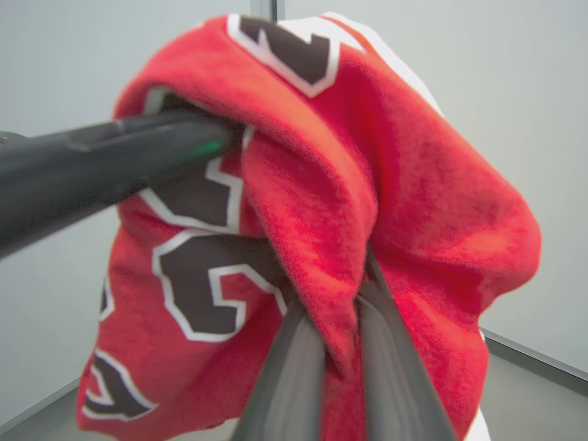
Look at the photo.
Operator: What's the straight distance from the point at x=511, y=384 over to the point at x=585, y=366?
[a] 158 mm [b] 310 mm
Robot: a
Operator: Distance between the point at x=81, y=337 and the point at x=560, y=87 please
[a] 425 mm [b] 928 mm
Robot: b
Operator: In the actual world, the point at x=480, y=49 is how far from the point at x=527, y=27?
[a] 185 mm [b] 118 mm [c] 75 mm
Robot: c
